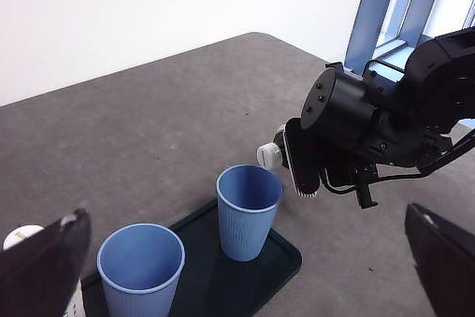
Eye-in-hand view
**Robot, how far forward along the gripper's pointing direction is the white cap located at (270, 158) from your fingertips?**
It's 0.375 m.

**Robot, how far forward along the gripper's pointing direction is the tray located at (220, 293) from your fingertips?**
It's 0.309 m.

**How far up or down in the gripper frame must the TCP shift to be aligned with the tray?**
Jog 0.316 m down.

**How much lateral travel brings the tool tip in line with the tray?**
Best guess: 0.037 m left.

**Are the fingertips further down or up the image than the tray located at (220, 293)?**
In the image, the fingertips appear further up.

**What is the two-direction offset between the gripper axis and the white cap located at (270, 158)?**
You'd move 0.026 m right and 0.165 m down.

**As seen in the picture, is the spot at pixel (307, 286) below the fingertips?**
Yes.

